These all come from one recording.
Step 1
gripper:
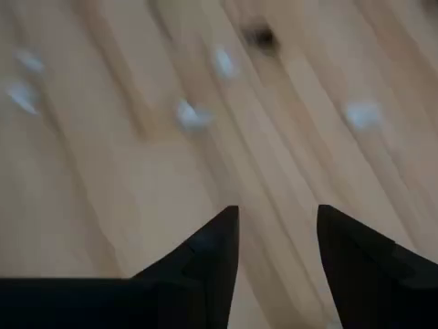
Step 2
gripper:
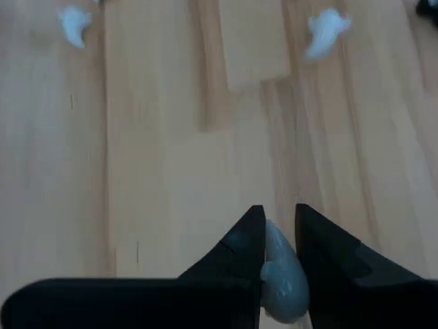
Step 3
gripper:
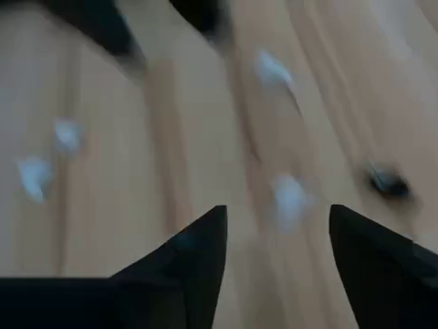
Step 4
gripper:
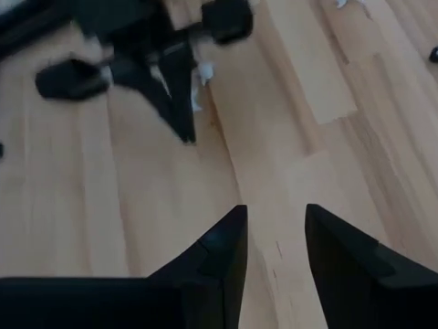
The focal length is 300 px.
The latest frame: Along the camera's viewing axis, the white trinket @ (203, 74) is 13.8 inches out.
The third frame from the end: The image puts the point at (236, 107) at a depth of 7.5 inches.
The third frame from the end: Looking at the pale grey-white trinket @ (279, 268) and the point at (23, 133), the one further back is the point at (23, 133).
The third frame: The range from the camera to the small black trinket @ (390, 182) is 7.5 inches.
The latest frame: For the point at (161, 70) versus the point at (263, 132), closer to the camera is the point at (161, 70).
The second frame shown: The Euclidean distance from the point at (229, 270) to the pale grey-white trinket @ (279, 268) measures 1.1 inches.
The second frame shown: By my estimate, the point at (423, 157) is 5.9 inches from the camera.
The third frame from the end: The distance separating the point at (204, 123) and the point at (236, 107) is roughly 0.9 inches.
